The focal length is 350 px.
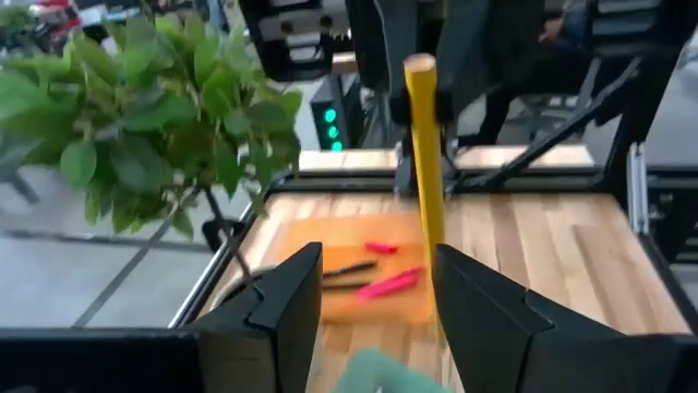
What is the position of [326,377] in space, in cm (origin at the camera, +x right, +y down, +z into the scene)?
(-3.4, 24.7, 48.9)

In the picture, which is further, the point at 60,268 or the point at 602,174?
the point at 60,268

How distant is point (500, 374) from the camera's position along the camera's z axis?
70mm

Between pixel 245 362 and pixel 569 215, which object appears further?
pixel 569 215

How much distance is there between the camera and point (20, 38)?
2799 millimetres

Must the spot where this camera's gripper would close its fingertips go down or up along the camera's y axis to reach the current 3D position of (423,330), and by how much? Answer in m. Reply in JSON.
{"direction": "down", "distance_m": 0.174}

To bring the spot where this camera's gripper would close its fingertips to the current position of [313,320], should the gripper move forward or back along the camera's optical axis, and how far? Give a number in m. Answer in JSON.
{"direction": "back", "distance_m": 0.022}

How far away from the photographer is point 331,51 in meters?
0.178

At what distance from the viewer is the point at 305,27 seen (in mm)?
175

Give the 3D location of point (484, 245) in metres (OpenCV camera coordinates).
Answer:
(0.237, 0.081, 0.627)

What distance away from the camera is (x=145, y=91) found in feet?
0.728

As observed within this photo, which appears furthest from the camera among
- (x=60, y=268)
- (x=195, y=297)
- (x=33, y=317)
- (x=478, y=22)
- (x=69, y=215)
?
(x=69, y=215)

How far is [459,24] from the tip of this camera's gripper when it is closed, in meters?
0.082

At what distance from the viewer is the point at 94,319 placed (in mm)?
1762

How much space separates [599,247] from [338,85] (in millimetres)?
1415

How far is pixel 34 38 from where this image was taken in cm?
287.1

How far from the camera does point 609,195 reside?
26.41 inches

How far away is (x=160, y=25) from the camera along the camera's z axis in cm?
25.3

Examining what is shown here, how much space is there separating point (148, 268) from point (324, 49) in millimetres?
2190

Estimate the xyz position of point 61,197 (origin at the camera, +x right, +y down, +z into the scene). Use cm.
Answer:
(-232.0, -1.9, 279.7)

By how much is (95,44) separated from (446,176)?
2.145 ft

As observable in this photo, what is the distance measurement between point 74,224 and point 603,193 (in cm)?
304.0

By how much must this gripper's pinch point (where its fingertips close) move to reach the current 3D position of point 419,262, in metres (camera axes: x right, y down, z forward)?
(0.109, 0.091, 0.508)

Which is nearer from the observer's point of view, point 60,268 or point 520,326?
point 520,326

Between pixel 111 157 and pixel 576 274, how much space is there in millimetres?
620

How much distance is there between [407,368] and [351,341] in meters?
0.092

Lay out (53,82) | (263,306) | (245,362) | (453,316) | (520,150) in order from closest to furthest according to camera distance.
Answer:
(245,362)
(263,306)
(453,316)
(53,82)
(520,150)
